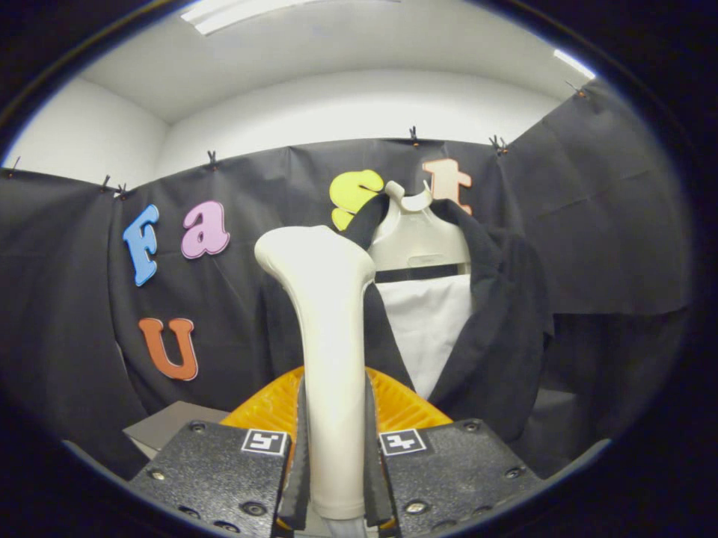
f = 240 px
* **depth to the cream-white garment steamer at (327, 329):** 4.8 inches
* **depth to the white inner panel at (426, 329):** 10.0 inches
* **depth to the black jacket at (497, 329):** 9.2 inches
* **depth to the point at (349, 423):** 3.4 inches
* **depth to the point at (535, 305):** 10.0 inches
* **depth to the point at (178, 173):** 27.0 inches
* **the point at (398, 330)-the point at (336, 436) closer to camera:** the point at (336, 436)
